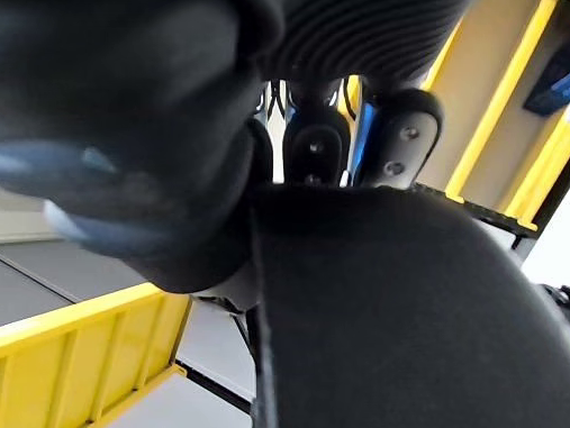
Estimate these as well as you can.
the depth at the point at [333, 272]? Approximately 58 millimeters
Does the point at [442, 25] lie beyond 40 millimeters of the camera? Yep
Estimate the distance between the camera and the point at [228, 288]. Approximately 84 millimeters
